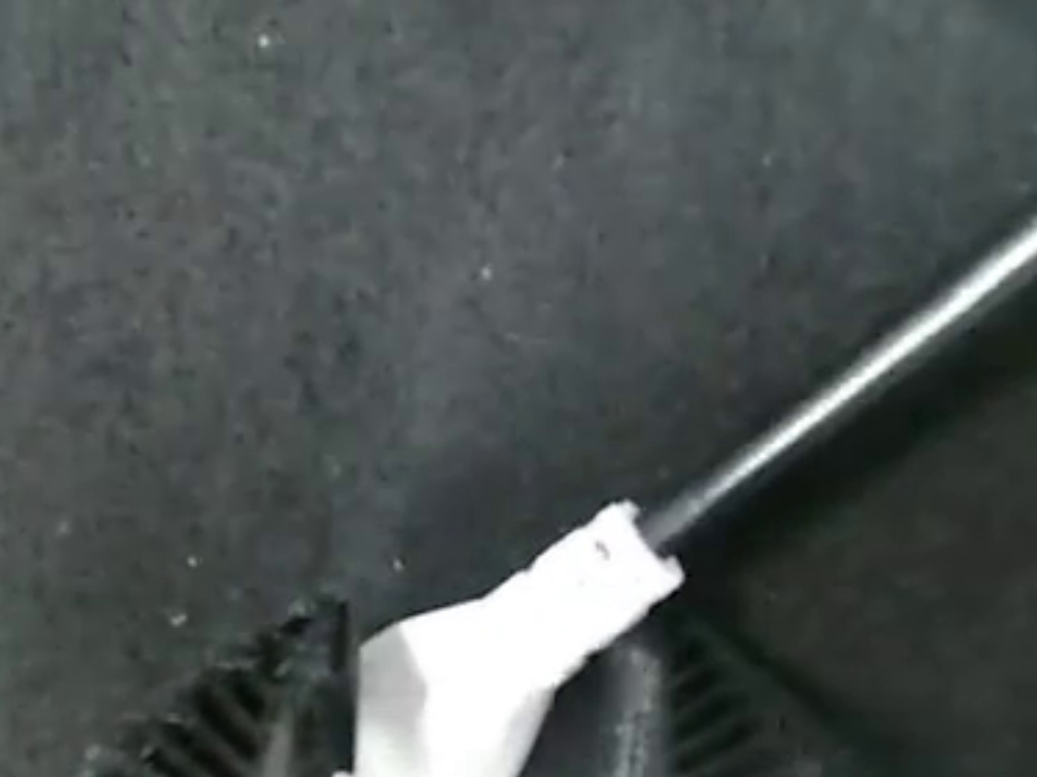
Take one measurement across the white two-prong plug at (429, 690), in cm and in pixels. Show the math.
Real size ~ 1.9 cm
Opposite edges: (366, 642), (522, 762)
Size in pixels = sqrt((522 - 366)**2 + (762 - 642)**2) = 197 px
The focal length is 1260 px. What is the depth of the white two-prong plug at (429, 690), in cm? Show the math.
Depth = focal length * real size / size in pixels = 1260 * 1.9 / 197 = 12.2 cm
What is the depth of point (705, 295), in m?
0.109
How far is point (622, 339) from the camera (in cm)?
11.2
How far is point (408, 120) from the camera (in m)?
0.113
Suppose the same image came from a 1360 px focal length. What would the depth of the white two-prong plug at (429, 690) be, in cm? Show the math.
Depth = focal length * real size / size in pixels = 1360 * 1.9 / 197 = 13.1 cm
